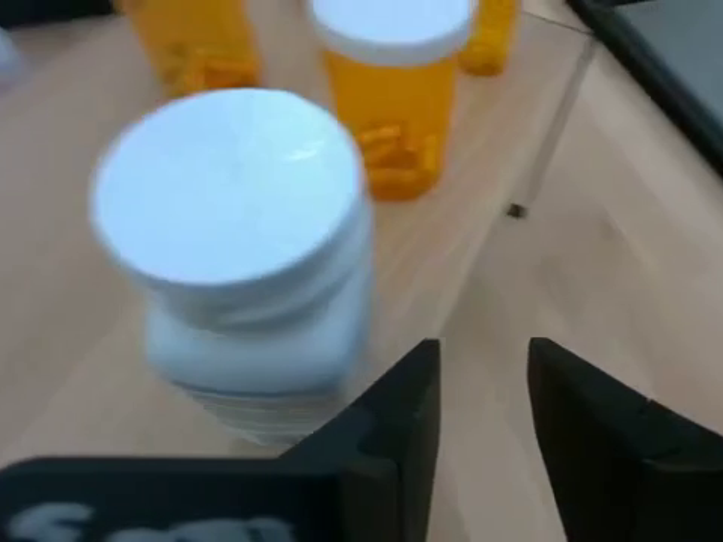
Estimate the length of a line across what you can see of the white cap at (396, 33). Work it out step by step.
Actual size ~ 3.9 cm
Edges: (318, 33), (469, 33)
Size in the image = 469 - 318 = 151 px
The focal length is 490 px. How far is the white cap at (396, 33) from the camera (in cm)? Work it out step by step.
Depth = focal length * actual size / size in the image = 490 * 3.9 / 151 = 12.7 cm
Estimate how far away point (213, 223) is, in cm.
6.7
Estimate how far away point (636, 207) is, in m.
0.376
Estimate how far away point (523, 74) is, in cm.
21.9
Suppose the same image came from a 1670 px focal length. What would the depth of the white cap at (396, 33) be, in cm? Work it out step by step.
Depth = focal length * actual size / size in the image = 1670 * 3.9 / 151 = 43.1 cm
